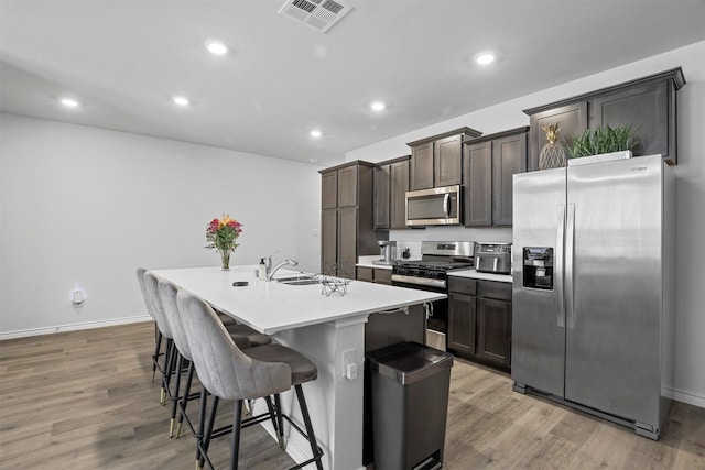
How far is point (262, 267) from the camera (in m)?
2.785
